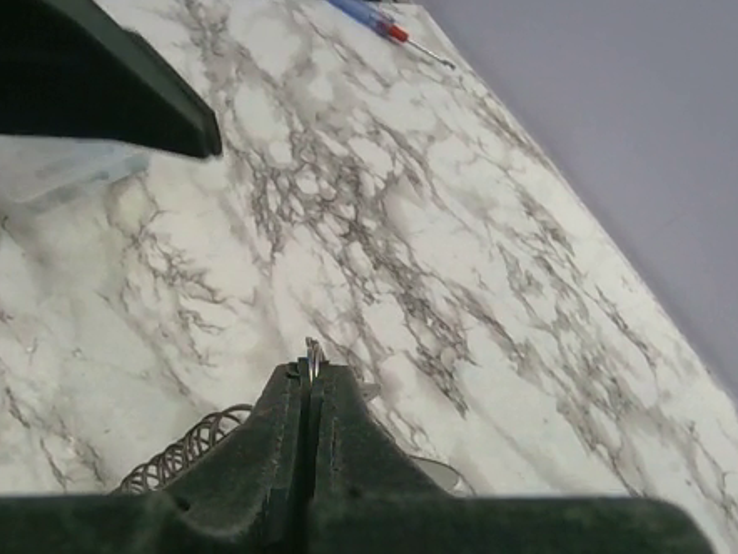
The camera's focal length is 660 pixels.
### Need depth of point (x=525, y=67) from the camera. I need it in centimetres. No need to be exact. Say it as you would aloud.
Eighty-four centimetres

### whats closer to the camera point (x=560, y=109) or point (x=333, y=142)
Point (x=333, y=142)

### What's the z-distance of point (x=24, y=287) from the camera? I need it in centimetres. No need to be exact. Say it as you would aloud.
Forty-four centimetres

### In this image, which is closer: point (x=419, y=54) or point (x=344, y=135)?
Point (x=344, y=135)

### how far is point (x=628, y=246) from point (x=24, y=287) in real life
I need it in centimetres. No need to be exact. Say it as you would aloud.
Sixty-three centimetres

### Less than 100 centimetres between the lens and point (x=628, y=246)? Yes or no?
Yes

